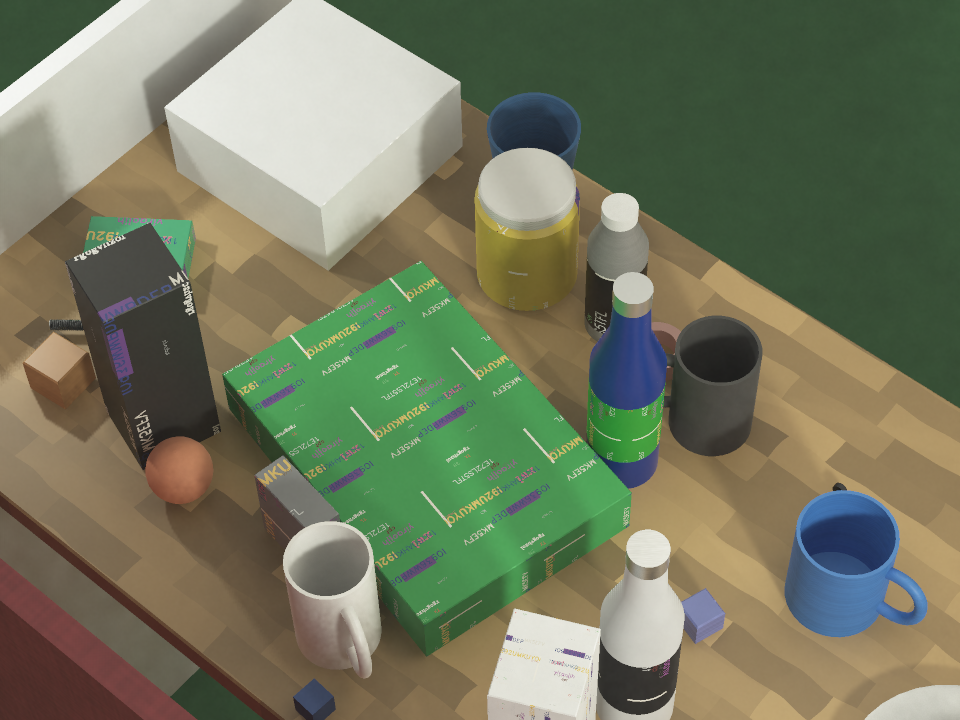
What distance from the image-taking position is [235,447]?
1.791m

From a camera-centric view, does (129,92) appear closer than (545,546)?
No

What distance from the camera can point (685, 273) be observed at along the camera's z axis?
1.890 meters

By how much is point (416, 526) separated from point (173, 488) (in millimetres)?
202

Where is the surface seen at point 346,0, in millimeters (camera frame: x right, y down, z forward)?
(-210, -567, 3388)

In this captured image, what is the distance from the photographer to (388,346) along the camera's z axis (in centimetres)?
178.5

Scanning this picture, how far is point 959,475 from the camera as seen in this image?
1.763m

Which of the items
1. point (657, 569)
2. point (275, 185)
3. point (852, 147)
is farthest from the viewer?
point (852, 147)

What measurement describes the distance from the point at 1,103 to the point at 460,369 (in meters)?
0.453

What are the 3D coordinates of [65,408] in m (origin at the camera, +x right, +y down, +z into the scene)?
(-0.350, 0.041, 1.814)

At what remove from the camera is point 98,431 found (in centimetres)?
180.3

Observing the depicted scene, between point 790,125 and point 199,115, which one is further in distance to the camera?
point 790,125

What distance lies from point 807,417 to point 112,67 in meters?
0.680

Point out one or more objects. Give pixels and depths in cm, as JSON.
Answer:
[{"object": "ball", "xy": [179, 470], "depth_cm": 172.0}, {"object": "bottle", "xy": [612, 258], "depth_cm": 175.4}]

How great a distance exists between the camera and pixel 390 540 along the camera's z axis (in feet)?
5.497

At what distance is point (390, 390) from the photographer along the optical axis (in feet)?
5.770

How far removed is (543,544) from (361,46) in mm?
525

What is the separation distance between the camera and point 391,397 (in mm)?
1755
